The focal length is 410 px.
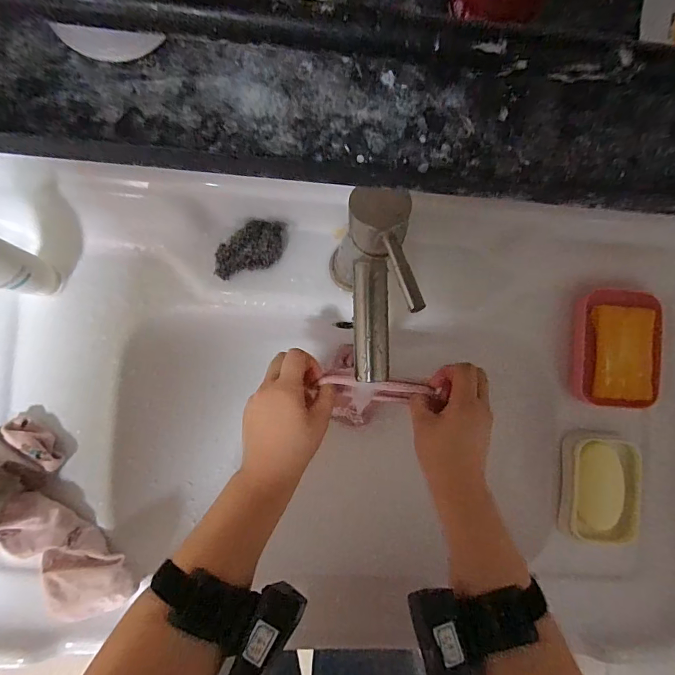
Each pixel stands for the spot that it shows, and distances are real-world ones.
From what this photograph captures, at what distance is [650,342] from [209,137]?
1.663 ft

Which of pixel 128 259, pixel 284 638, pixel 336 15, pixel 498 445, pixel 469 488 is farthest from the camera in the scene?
pixel 498 445

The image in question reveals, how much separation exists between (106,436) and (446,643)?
14.69 inches

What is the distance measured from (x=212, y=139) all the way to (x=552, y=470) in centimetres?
49.0

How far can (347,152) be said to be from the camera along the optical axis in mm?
148

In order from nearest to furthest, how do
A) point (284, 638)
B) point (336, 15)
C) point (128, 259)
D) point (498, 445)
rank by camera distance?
point (336, 15) → point (284, 638) → point (128, 259) → point (498, 445)

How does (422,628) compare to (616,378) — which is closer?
(422,628)

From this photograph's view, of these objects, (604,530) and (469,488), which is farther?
(604,530)

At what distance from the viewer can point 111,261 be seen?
16.93 inches

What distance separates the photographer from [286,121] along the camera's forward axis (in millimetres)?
146

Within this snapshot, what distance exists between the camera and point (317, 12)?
0.485 feet

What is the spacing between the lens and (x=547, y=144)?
5.97 inches

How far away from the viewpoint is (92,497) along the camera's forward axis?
1.401 ft

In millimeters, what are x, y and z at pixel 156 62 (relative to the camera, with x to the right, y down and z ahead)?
(-63, -96, 144)

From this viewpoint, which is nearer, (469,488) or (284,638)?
(284,638)

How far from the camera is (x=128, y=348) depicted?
1.451 feet

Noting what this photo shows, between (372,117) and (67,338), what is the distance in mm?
424

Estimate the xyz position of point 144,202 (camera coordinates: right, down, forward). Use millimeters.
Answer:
(-191, -133, 407)

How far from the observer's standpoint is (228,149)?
0.474ft

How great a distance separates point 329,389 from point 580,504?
31.1 centimetres

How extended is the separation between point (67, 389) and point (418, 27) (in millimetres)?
458

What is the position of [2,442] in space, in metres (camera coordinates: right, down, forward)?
(-0.320, 0.101, 0.393)

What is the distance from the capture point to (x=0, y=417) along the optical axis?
0.424 m
